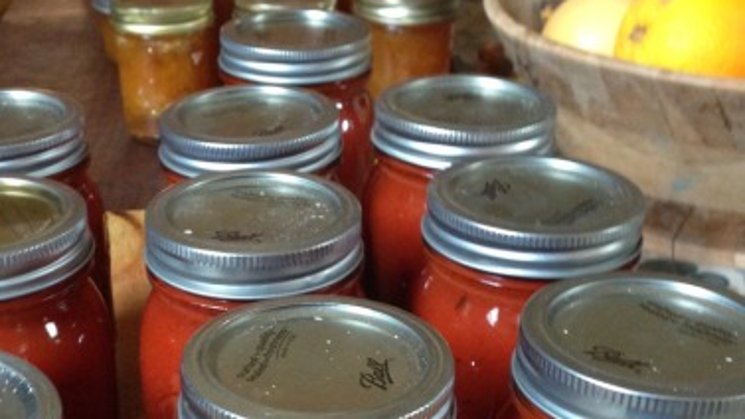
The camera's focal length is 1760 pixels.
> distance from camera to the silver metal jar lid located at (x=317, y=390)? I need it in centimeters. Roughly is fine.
48 centimeters
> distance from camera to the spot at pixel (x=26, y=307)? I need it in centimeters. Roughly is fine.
55 centimeters
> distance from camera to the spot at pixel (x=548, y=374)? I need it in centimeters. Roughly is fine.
48 centimeters
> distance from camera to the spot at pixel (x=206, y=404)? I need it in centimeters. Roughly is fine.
47 centimeters
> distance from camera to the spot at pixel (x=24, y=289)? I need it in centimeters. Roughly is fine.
55 centimeters
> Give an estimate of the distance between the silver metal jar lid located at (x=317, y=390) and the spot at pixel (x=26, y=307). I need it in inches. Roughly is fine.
5 inches
